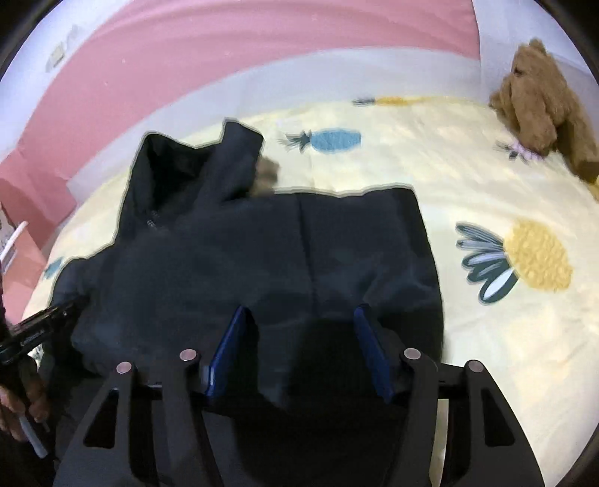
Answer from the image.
Tell me which of the hood at (179, 169) and pixel (492, 198) is more distant from the lens. Answer: The hood at (179, 169)
Tell me which of pixel (464, 351) and pixel (312, 143) is more distant from the lens. Answer: Pixel (312, 143)
Tell me which of pixel (390, 64) and pixel (486, 246) is more distant from the lens. Answer: Pixel (390, 64)
How far is pixel (164, 86) from me, looking through this camera? Answer: Roughly 0.466 m
What's the z-distance of pixel (244, 92) from the camera? Answer: Roughly 0.520 m
what is distance between pixel (390, 64) and the hood at (179, 169) Answer: Roughly 0.610 m
how far is pixel (486, 246) from pixel (464, 351) in real life Answer: Roughly 0.118 m
